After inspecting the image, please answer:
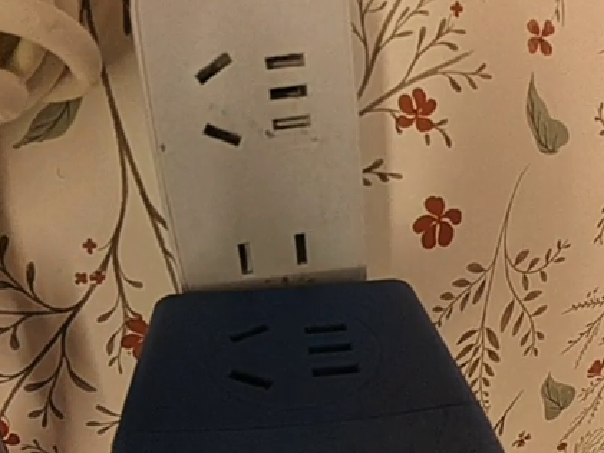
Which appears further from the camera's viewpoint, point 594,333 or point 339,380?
point 594,333

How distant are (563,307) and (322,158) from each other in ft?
0.440

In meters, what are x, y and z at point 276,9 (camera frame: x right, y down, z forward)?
(-0.005, -0.041, 0.087)

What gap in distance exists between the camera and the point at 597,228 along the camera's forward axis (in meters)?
0.165

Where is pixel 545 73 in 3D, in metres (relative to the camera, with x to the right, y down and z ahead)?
(0.077, -0.049, 0.137)

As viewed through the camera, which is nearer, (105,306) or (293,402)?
(293,402)

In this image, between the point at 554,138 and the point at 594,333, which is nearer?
the point at 554,138

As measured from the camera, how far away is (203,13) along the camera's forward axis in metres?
0.085

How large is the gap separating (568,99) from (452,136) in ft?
0.155

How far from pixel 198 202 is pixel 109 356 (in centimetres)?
7.1

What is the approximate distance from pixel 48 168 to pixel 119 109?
0.081 ft

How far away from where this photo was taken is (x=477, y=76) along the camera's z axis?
13.3 cm

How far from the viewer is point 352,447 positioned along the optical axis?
61mm

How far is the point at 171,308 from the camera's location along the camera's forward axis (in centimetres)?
9.7

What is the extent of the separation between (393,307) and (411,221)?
5.8 cm

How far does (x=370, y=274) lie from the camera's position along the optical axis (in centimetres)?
14.9

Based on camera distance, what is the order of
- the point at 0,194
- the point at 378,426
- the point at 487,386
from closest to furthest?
the point at 378,426
the point at 0,194
the point at 487,386

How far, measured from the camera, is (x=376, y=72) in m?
0.127

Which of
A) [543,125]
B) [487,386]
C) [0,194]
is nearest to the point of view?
[0,194]

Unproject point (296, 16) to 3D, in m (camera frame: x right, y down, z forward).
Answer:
(-0.001, -0.040, 0.088)

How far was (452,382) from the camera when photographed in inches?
2.81

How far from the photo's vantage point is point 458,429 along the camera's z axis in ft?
0.206

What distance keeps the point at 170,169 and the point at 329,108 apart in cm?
3.4
